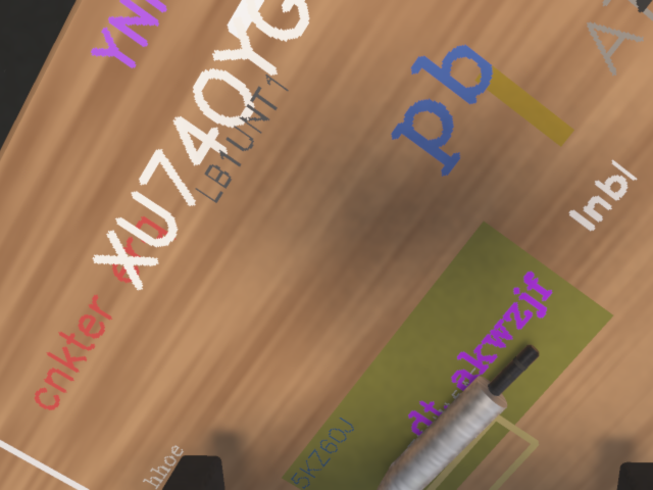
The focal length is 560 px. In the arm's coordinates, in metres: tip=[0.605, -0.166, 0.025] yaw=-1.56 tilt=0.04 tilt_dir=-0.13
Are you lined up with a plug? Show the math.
Plug: pixel (455, 428)
Where the gripper would land: (419, 457)
Gap right in the image ≈ 0.008 m
Gap up in the image ≈ 0.008 m
Image right, in the arm's axes = (cos(yaw), sin(yaw)) = (cos(-1.56), sin(-1.56)) = (0.011, -1.000)
Image up, in the arm's axes = (-sin(yaw), cos(yaw)) = (1.000, 0.011)
Move = gap right * image right + gap up * image up = 0.008 * (0.011, -1.000) + 0.008 * (1.000, 0.011) = (0.008, -0.008) m
Goal = tip + move = (0.605, -0.166) + (0.008, -0.008) = (0.613, -0.174) m
Distance to move = sqrt(0.008^2 + (-0.008)^2) = 0.011 m
Lined up (within 0.02 m)? 0.011 < 0.02, so yes
